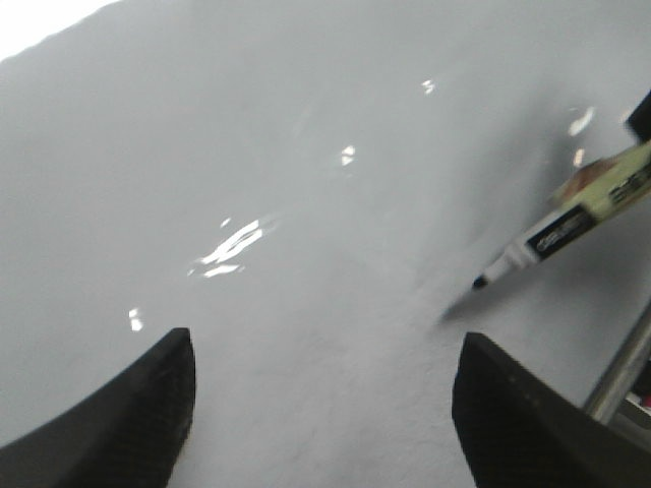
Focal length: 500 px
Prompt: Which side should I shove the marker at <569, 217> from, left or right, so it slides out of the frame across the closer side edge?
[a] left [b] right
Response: [a]

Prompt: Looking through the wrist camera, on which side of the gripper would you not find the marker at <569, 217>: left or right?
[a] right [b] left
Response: [b]

